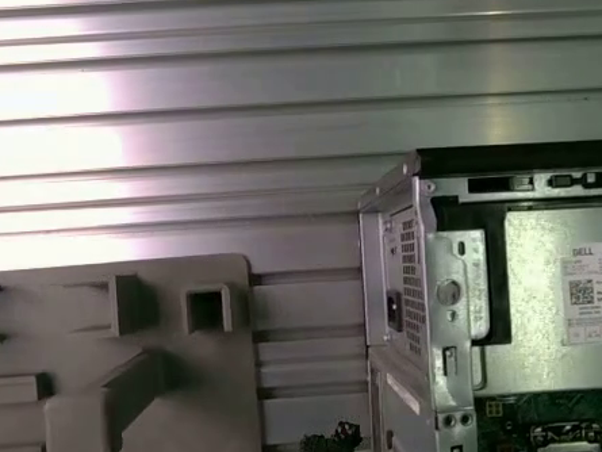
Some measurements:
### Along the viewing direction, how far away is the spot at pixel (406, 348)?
31.0 cm

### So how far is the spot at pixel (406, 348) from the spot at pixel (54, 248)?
24.7 cm

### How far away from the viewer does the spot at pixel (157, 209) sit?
37.4 cm

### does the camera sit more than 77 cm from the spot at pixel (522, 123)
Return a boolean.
false

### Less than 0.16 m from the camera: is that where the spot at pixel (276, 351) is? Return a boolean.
false

